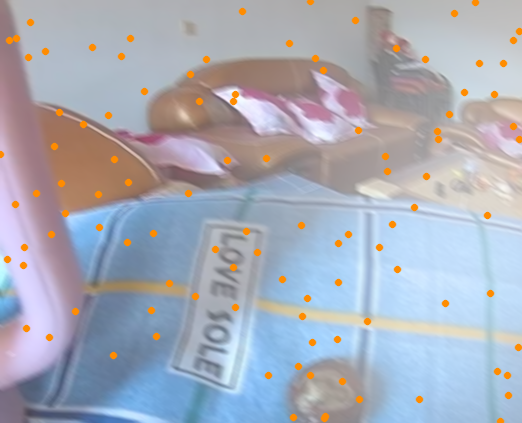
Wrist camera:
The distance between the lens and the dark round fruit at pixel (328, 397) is 15.4 centimetres.
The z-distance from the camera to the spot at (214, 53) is 261.4 centimetres.
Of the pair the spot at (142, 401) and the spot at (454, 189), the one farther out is the spot at (454, 189).
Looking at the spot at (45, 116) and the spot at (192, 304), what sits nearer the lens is the spot at (192, 304).
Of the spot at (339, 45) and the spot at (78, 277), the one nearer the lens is the spot at (78, 277).
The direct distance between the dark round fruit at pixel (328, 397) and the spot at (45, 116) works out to 102.1 centimetres.
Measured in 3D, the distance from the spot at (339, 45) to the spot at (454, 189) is 262.5 centimetres.
